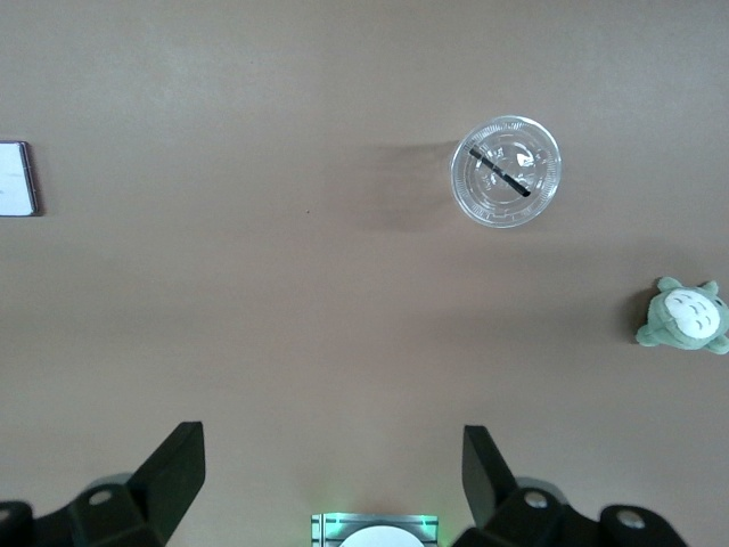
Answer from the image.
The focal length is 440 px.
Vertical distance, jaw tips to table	402 millimetres
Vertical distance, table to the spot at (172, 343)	0 millimetres
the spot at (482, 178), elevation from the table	137 millimetres
